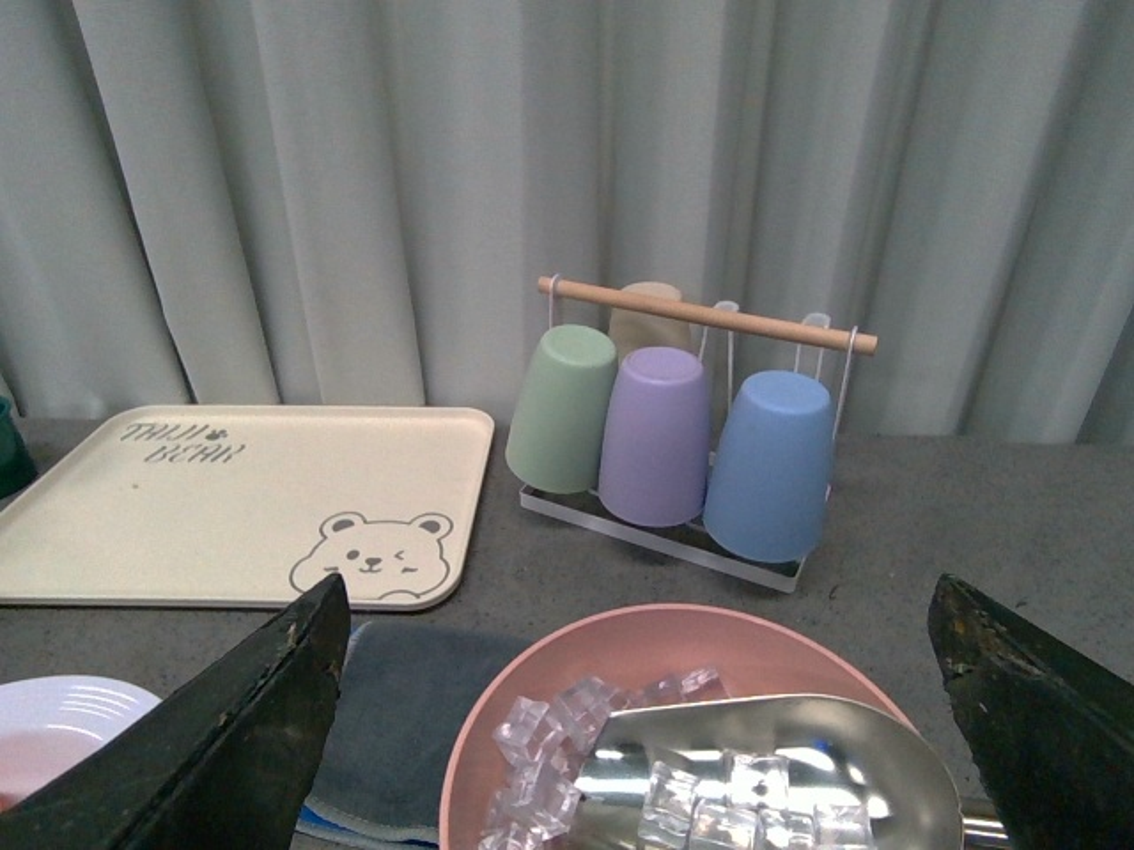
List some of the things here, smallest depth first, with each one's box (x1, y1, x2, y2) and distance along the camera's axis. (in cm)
clear ice cube: [638, 761, 698, 850]; 28.8 cm
metal scoop: [567, 694, 966, 850]; 29.0 cm
clear ice cube: [725, 751, 788, 811]; 29.1 cm
clear ice cube: [500, 761, 579, 839]; 29.6 cm
clear ice cube: [493, 696, 567, 767]; 31.4 cm
clear ice cube: [551, 676, 629, 753]; 32.3 cm
pink bowl: [439, 604, 913, 850]; 35.7 cm
white plate: [0, 675, 159, 811]; 39.3 cm
dark blue cloth: [298, 618, 528, 848]; 41.8 cm
blue cup: [703, 370, 835, 563]; 42.7 cm
purple cup: [597, 347, 711, 528]; 45.5 cm
green cup: [505, 324, 617, 494]; 49.2 cm
cup drying rack: [519, 274, 877, 593]; 52.4 cm
beige cup: [608, 282, 695, 361]; 55.6 cm
cream bear tray: [0, 406, 493, 611]; 59.4 cm
green cup: [0, 397, 37, 498]; 61.8 cm

